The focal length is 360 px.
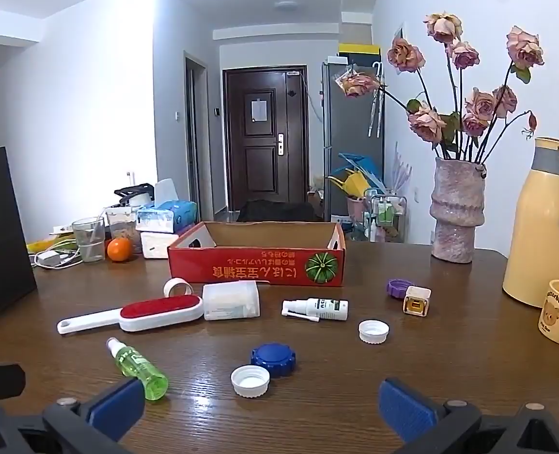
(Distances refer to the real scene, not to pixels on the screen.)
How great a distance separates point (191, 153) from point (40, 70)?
200.6 cm

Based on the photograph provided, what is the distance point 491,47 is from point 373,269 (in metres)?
0.923

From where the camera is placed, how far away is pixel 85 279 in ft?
2.303

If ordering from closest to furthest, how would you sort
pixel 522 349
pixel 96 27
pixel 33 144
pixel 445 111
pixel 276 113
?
pixel 522 349, pixel 445 111, pixel 96 27, pixel 33 144, pixel 276 113

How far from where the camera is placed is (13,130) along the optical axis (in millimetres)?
3005

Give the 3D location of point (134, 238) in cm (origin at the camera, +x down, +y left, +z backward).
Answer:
(2.0, 36.6, -86.4)

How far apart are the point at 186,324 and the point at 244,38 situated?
4.950 metres

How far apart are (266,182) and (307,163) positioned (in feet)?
2.104

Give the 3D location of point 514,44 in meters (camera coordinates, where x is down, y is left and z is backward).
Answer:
(-0.364, -0.430, -0.501)

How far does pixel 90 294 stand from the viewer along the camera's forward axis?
619 mm

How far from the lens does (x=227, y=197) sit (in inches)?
204.85

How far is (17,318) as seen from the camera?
515 millimetres

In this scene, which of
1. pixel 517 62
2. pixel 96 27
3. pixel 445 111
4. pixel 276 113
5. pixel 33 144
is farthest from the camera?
pixel 276 113

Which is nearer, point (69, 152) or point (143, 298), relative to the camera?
point (143, 298)

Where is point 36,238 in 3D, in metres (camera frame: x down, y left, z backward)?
(0.012, 2.600, -3.257)

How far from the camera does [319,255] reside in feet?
2.050

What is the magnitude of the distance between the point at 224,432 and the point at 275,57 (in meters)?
5.094

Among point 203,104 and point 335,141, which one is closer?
point 335,141

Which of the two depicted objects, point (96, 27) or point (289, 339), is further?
point (96, 27)

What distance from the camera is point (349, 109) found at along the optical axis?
10.420 feet

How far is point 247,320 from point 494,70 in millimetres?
1127

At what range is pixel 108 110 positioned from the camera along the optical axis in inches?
113.59

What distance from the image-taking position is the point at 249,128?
4970 mm
